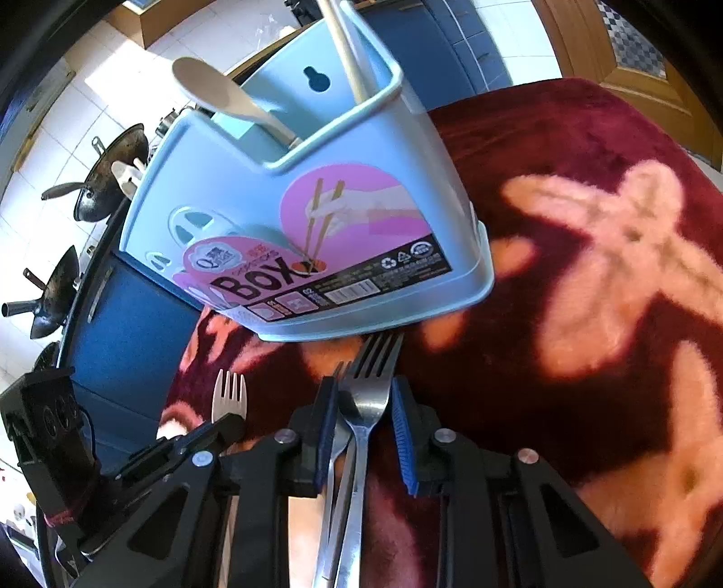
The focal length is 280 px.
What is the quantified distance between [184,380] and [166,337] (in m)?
0.40

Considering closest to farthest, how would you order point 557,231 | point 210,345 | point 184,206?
point 184,206 → point 557,231 → point 210,345

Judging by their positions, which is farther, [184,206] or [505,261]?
[505,261]

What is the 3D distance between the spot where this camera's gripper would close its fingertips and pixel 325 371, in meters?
0.04

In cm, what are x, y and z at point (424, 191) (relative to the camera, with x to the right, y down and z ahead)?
(2.0, -4.1, 8.4)

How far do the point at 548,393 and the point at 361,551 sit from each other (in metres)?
0.10

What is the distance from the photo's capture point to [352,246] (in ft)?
0.35

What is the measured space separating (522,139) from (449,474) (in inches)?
9.06

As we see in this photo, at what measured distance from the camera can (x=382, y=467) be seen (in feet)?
0.35

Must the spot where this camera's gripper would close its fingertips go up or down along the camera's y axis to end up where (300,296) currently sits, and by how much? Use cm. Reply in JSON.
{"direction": "up", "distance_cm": 4.6}

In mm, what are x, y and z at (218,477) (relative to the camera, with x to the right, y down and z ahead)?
(-43, 49, 65)

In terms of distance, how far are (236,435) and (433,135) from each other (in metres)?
0.20

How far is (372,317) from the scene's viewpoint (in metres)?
0.15

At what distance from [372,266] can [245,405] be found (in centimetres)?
13.9

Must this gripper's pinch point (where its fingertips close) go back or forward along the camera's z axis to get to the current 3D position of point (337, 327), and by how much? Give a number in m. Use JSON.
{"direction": "forward", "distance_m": 0.034}

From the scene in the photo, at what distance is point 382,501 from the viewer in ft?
0.32

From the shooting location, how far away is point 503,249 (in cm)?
13.2

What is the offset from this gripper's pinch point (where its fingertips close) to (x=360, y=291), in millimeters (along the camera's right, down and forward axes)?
(-2, -47, 1)

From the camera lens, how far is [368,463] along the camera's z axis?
11.1 cm

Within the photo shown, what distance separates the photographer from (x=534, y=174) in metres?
0.14

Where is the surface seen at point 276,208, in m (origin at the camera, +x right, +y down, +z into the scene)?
(-0.030, -0.038, 0.090)

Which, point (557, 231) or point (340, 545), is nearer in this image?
point (340, 545)

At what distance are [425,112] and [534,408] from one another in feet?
0.39

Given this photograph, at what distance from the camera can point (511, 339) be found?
0.349ft

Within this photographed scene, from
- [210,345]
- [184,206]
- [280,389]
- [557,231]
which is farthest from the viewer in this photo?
[210,345]

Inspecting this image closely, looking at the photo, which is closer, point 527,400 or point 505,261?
point 527,400

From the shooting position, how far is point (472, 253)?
4.43 inches
